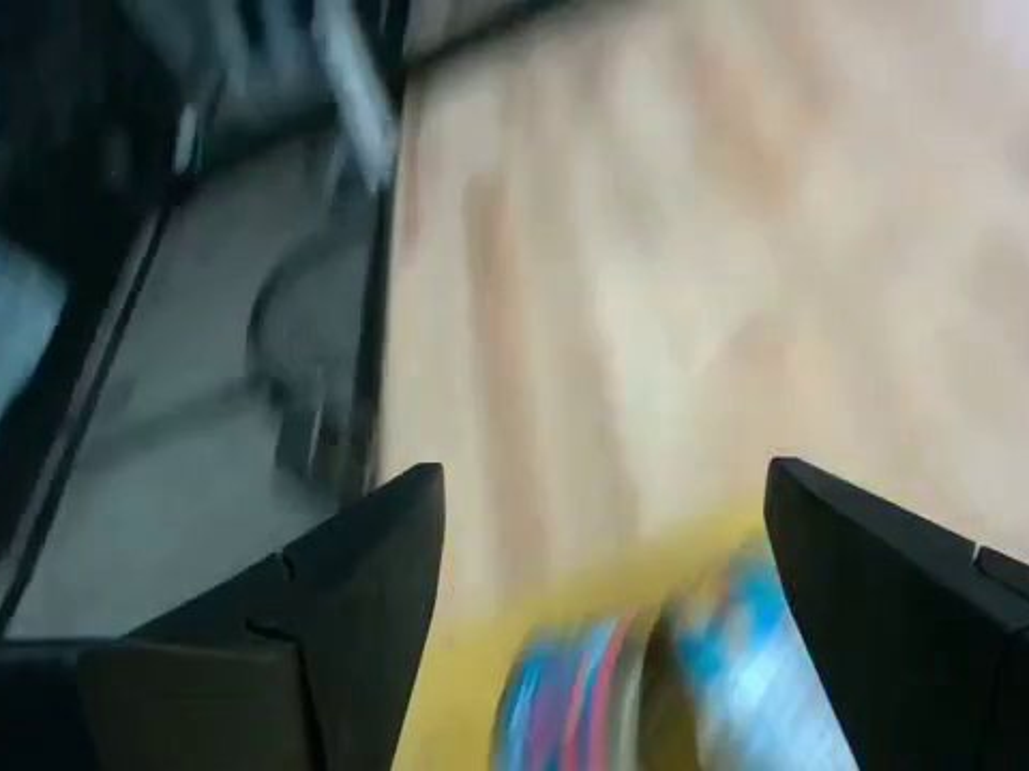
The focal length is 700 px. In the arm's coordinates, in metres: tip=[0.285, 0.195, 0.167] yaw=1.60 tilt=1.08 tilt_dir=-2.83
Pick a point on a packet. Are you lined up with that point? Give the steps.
Packet: pixel (764, 682)
Going straight down, the gripper lands at: (766, 658)
Gap right in the image ≈ -0.002 m
Gap up in the image ≈ -0.005 m
Image right, in the arm's axes = (cos(yaw), sin(yaw)) = (cos(1.60), sin(1.60)) = (-0.029, 1.000)
Image up, in the arm's axes = (-sin(yaw), cos(yaw)) = (-1.000, -0.029)
Move = gap right × image right + gap up × image up = -0.002 × (-0.029, 1.000) + (-0.005) × (-1.000, -0.029) = (0.005, -0.002) m
Target = tip + move = (0.285, 0.195) + (0.005, -0.002) = (0.290, 0.193) m
Distance to move = √(0.005² + (-0.002)²) = 0.005 m
Lined up (within 0.02 m)? 0.005 < 0.02, so yes
